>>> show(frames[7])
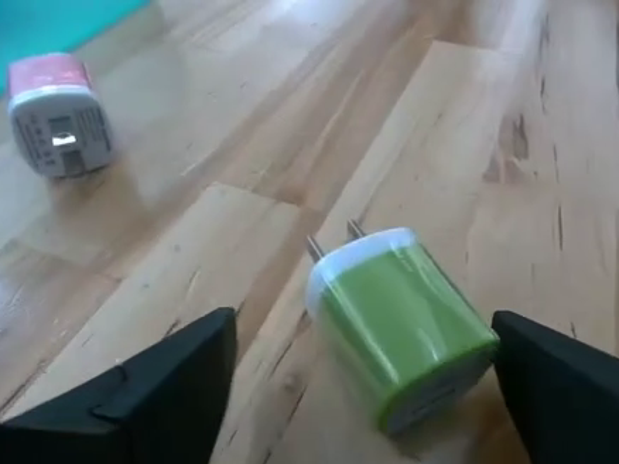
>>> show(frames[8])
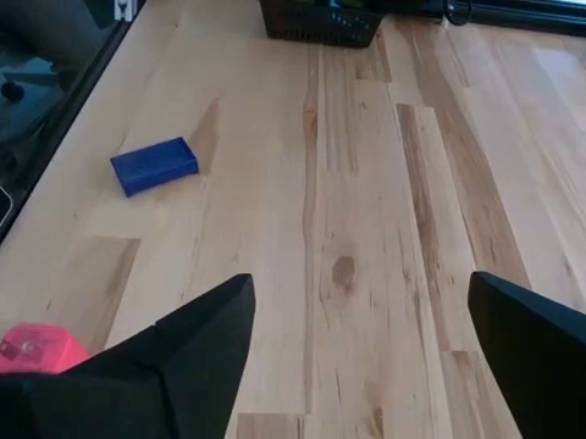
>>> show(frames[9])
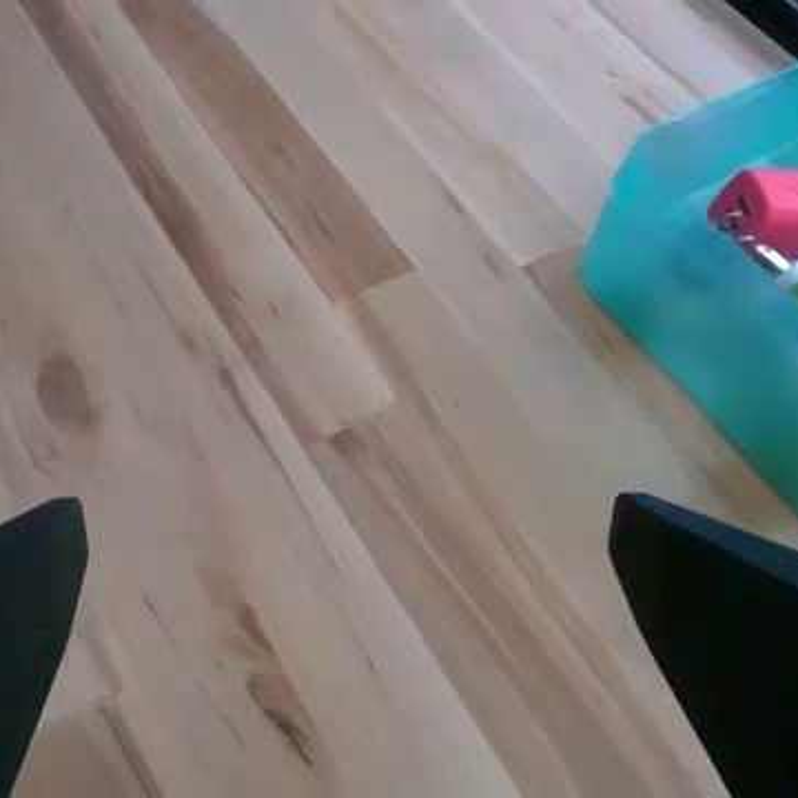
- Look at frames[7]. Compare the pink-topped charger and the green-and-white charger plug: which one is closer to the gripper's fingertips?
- the green-and-white charger plug
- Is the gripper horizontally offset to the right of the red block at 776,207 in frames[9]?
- no
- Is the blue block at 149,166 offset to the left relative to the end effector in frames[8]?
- yes
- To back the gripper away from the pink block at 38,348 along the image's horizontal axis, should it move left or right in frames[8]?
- right
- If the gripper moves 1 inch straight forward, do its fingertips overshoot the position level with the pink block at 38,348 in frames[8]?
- no
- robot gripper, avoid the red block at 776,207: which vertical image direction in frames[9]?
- down
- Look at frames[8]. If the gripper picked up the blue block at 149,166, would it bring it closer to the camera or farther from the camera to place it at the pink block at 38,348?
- closer
